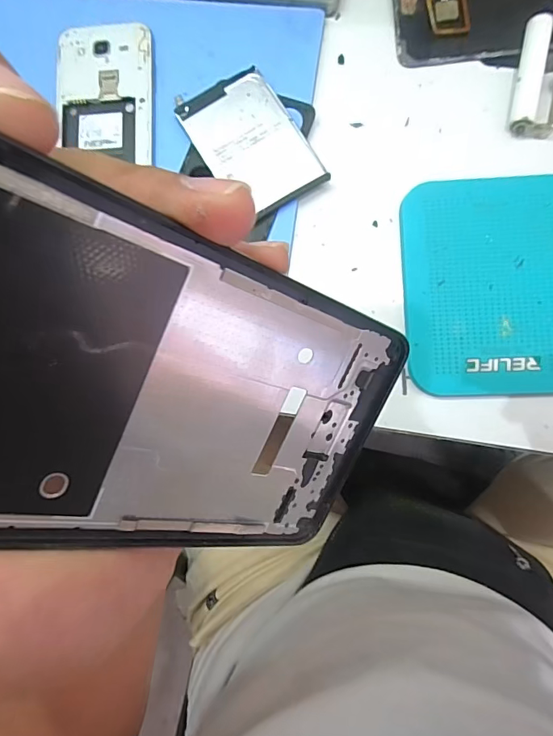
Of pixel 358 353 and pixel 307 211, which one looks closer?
pixel 358 353

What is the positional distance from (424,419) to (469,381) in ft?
0.12

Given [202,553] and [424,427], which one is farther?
[202,553]

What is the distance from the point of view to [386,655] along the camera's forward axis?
263 millimetres

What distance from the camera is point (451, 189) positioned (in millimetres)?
287

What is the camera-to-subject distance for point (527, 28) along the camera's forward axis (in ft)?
0.93

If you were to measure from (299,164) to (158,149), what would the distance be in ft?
0.31

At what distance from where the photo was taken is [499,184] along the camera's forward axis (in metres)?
0.29

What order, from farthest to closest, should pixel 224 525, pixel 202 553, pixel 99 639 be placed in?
pixel 202 553, pixel 224 525, pixel 99 639

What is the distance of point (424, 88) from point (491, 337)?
0.17 meters

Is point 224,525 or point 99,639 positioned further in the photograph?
point 224,525

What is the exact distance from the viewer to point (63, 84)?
0.982 feet

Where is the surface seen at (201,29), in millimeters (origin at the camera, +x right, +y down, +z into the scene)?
(-51, -232, 302)

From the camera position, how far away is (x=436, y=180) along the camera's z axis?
0.952 ft

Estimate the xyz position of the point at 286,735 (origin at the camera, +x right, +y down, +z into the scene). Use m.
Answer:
(0.005, 0.183, 0.220)

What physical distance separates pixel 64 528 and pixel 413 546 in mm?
330

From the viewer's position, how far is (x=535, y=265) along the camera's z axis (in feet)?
0.91

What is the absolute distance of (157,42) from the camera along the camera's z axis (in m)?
0.30

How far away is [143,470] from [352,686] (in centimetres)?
22.3

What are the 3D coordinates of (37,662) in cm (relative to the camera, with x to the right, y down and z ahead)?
(-4.6, 5.7, 8.5)

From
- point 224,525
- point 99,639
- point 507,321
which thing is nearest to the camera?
point 99,639

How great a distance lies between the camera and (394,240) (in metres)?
0.29

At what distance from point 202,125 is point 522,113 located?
0.20 m
